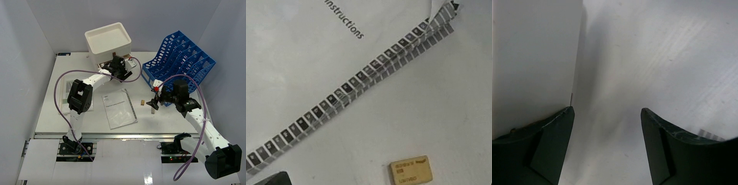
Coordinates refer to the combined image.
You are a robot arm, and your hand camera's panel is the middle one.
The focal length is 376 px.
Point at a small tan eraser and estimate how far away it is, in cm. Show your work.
Position in the image: (410, 172)
Edge pixels: (391, 176), (430, 167)
Size in pixels = √((430 - 391)² + (176 - 167)²) = 40 px
Real size ≈ 3.4 cm
Distance = focal length × real size / size in pixels = 376 × 3.4 / 40 = 32.0 cm
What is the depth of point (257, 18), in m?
0.329
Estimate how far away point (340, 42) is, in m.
0.330
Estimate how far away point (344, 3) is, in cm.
34.3
